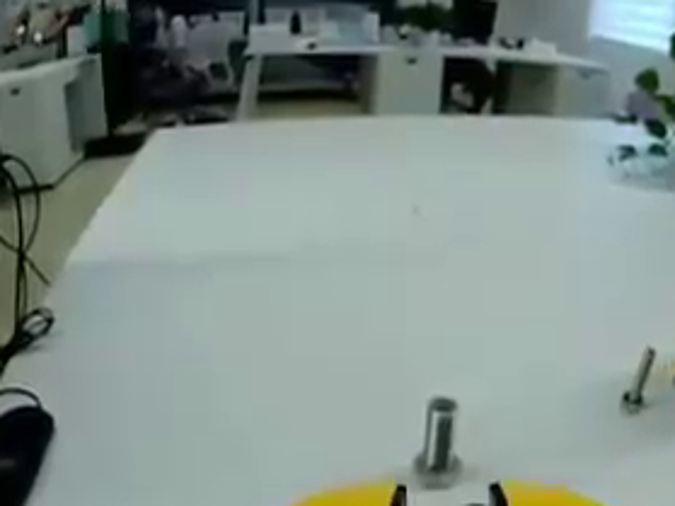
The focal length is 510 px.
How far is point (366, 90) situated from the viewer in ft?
12.16

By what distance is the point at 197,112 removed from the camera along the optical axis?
4.36 metres

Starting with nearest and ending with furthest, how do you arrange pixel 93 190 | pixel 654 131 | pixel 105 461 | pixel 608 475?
pixel 608 475 → pixel 105 461 → pixel 654 131 → pixel 93 190

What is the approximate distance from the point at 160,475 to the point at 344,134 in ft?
2.97

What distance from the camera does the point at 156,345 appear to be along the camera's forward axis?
18.75 inches

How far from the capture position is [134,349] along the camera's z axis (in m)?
0.47

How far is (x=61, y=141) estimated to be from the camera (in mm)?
3388

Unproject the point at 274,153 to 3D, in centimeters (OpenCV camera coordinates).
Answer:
(-12.9, -19.5, 100.6)

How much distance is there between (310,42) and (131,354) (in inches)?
116.90

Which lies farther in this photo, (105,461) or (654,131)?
(654,131)

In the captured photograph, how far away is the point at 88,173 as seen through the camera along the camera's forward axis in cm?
355.5

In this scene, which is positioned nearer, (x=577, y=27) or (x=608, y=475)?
(x=608, y=475)

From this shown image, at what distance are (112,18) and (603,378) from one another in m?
4.41

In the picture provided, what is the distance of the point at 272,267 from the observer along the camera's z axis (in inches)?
23.64

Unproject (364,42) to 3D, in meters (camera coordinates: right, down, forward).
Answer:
(0.140, -1.427, 3.284)

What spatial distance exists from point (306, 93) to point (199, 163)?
4.47 meters

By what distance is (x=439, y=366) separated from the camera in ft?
1.43

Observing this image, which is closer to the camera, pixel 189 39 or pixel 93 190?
pixel 93 190

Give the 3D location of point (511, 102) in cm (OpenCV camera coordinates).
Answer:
(141.9, -126.5, 396.7)

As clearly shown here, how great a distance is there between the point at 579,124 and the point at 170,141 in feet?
3.52

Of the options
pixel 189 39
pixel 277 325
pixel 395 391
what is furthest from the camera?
pixel 189 39

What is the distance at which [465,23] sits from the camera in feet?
12.13

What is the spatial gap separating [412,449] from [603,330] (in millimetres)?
250
